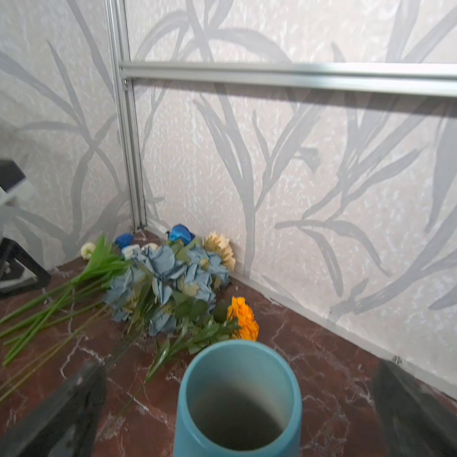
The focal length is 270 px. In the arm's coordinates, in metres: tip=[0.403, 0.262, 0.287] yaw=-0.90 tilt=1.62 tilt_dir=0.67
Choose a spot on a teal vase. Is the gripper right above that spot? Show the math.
Teal vase: pixel (239, 407)
Where the gripper would land: below the picture
Offset right in the picture ≈ 0.009 m
Offset up in the picture ≈ 0.068 m
Picture right, in the arm's axes = (cos(yaw), sin(yaw)) = (cos(-0.90), sin(-0.90)) = (0.622, -0.783)
Picture up, in the arm's axes = (-sin(yaw), cos(yaw)) = (0.783, 0.622)
Move = offset right × picture right + offset up × picture up = 0.009 × (0.622, -0.783) + 0.068 × (0.783, 0.622) = (0.059, 0.035) m
Target = tip + move = (0.403, 0.262) + (0.059, 0.035) = (0.462, 0.297) m
Length of the move = √(0.059² + 0.035²) = 0.069 m
Lined up (within 0.02 m)? 0.069 ≥ 0.02, so no
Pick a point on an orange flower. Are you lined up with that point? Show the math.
Orange flower: pixel (239, 310)
Where the gripper would land: below the picture
Offset right in the picture ≈ 0.018 m
Offset up in the picture ≈ 0.274 m
Picture right, in the arm's axes = (cos(yaw), sin(yaw)) = (cos(-0.90), sin(-0.90)) = (0.622, -0.783)
Picture up, in the arm's axes = (-sin(yaw), cos(yaw)) = (0.783, 0.622)
Move = offset right × picture right + offset up × picture up = 0.018 × (0.622, -0.783) + 0.274 × (0.783, 0.622) = (0.226, 0.156) m
Target = tip + move = (0.403, 0.262) + (0.226, 0.156) = (0.629, 0.418) m
Length of the move = √(0.226² + 0.156²) = 0.275 m
Lined up (within 0.02 m)? 0.275 ≥ 0.02, so no
